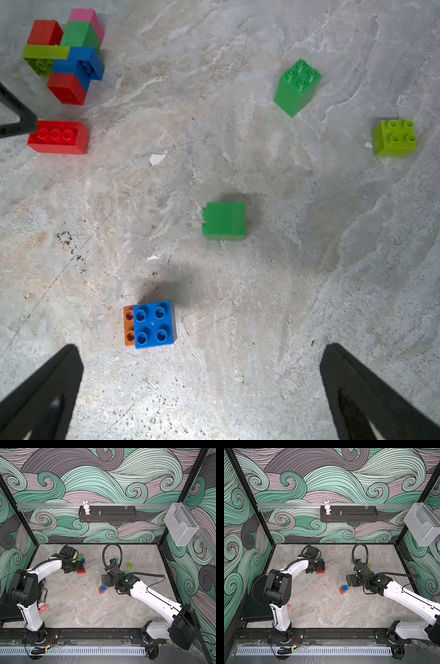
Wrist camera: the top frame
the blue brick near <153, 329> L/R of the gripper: Left
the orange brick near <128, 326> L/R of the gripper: Left
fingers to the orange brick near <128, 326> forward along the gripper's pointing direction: 9.5 centimeters
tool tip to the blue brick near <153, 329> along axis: 8.2 centimeters
